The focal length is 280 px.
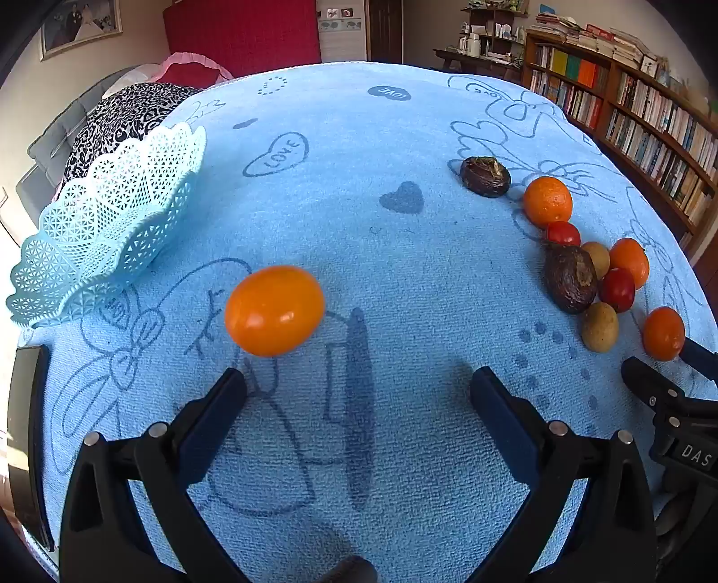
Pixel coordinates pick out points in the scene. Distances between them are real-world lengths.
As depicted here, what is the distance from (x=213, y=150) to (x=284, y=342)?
25.9 cm

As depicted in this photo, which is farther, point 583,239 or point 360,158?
point 360,158

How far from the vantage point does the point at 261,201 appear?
0.184m

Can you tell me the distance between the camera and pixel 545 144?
251mm

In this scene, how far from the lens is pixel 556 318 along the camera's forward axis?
0.123 meters

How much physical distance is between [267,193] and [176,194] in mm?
81

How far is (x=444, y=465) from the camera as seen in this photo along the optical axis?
0.086 m

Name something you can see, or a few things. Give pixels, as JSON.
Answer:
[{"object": "bookshelf", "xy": [628, 112]}]

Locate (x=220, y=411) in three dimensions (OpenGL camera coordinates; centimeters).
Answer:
(-4.8, -4.1, -8.2)

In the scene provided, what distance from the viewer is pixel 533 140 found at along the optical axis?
252 mm

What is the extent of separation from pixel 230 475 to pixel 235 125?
360 millimetres

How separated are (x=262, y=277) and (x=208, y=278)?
0.062 meters

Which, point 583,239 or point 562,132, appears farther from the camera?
point 562,132

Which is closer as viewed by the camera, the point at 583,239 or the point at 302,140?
the point at 583,239

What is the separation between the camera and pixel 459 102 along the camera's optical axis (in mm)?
312

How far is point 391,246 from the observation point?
0.154 m

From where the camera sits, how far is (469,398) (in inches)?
4.05

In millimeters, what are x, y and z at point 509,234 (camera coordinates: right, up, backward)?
(102, 39, -160)
